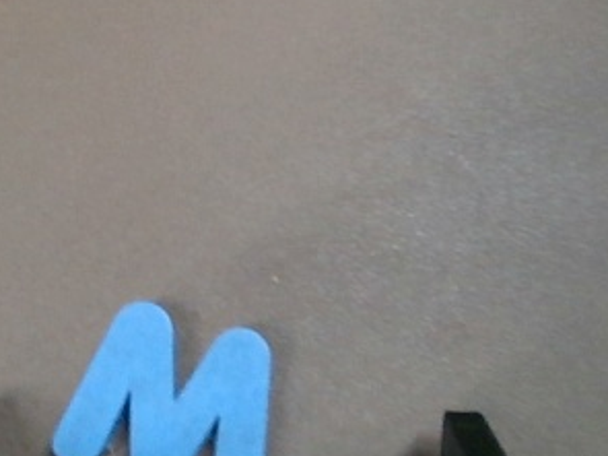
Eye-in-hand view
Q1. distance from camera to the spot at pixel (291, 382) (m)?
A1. 0.159

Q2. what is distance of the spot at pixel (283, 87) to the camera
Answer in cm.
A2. 17.8

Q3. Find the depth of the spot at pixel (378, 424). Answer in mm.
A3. 159

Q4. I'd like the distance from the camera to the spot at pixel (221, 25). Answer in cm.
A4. 18.2

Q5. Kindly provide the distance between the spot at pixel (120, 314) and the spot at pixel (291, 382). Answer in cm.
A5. 3.6

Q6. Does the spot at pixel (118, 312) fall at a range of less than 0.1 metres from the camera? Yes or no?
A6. No.

